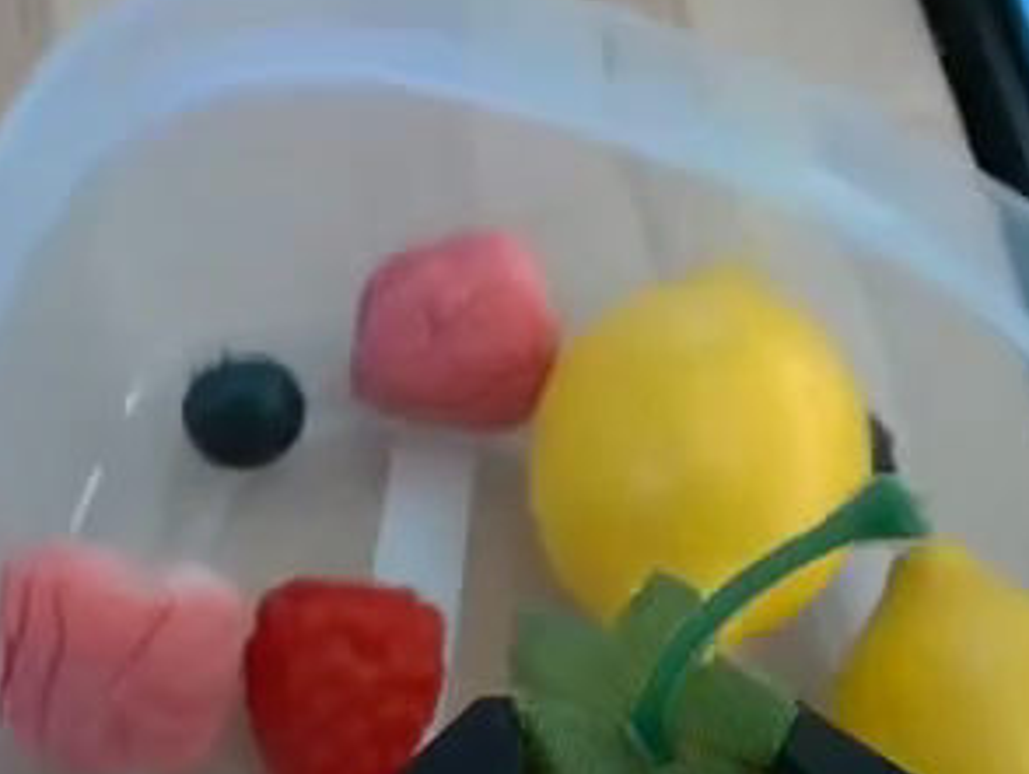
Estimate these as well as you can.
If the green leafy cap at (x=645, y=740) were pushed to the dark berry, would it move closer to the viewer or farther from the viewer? farther
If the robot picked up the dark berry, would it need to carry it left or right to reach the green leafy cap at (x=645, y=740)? right
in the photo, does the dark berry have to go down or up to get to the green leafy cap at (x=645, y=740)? down
